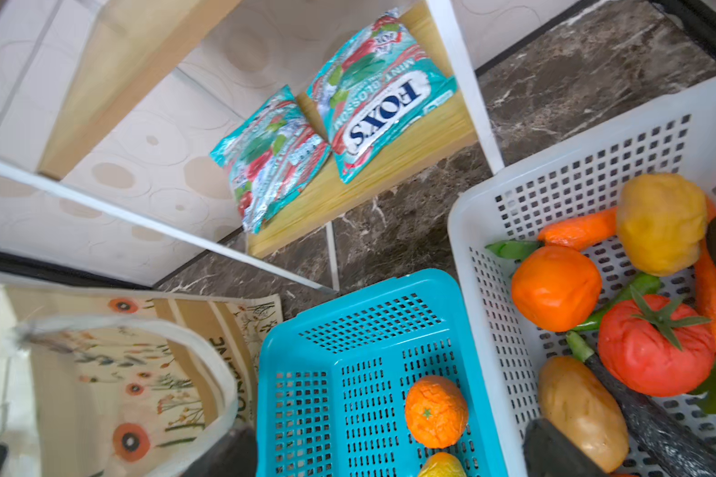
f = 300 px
To nest the orange toy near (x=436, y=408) onto the red tomato near (x=660, y=370), which horizontal direction must the orange toy move as the camera sees it: right or left? Answer in JSON. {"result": "right"}
If a laser dot intended for the potato fell on the orange toy, would the dot be off to the right or left of where it should be? Answer in JSON. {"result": "left"}
If this photo were printed and then turned round through a half circle, which side would the red tomato near (x=660, y=370) be on, left or right? Answer in JSON. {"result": "left"}
Reading the picture as a north-up map, is the orange pepper near (x=557, y=278) further north than the red tomato near (x=660, y=370)? Answer in JSON. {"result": "yes"}
